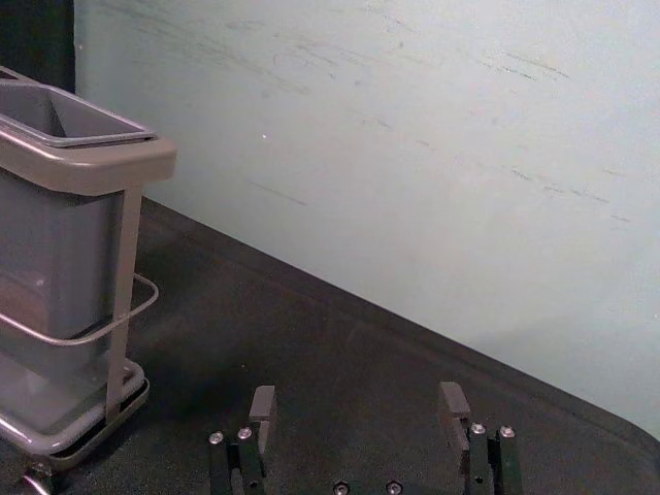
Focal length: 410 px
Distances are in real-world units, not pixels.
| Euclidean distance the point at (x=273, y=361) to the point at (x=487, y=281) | 49 cm |
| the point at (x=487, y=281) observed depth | 70 cm |
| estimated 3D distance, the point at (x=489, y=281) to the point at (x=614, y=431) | 35 cm |
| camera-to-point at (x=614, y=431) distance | 37 cm |
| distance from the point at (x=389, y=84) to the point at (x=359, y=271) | 33 cm |
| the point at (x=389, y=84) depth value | 63 cm |
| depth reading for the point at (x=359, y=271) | 77 cm |
